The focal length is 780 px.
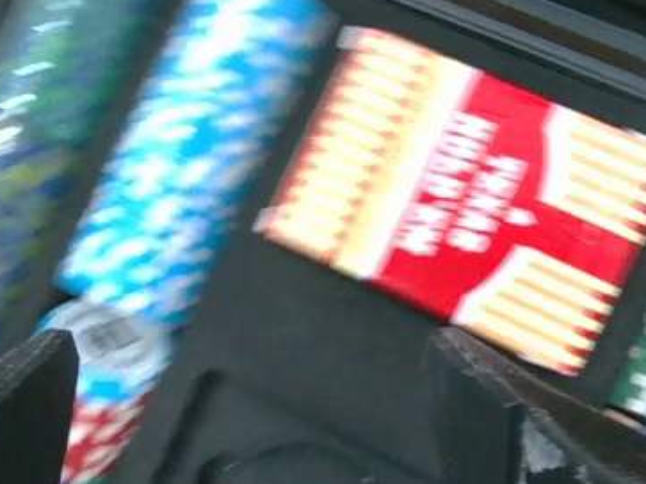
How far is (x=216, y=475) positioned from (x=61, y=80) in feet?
0.418

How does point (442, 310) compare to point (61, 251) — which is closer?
point (442, 310)

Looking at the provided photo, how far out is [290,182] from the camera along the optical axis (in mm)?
217

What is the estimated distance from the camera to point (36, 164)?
0.733ft

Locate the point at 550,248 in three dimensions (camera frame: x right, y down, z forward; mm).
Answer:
(59, 2, 208)

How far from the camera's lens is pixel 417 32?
225mm

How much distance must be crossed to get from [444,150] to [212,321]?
0.081m

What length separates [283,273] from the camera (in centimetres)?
22.2

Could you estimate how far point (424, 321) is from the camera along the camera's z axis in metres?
0.217

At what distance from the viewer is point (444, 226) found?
211 millimetres

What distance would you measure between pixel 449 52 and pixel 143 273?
0.106 meters

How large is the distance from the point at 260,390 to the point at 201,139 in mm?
74

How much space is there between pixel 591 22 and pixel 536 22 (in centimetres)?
1.4

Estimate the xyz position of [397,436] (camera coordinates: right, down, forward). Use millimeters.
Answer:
(20, 54, 215)

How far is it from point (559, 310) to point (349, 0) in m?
0.105

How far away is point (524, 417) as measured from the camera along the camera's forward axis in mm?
99

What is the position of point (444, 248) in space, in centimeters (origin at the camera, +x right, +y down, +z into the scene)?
(3.2, 0.2, 21.0)

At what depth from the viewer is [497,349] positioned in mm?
212

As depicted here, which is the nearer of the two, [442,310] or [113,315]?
[442,310]

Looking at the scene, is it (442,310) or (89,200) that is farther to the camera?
(89,200)

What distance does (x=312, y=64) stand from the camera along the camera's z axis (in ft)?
0.741
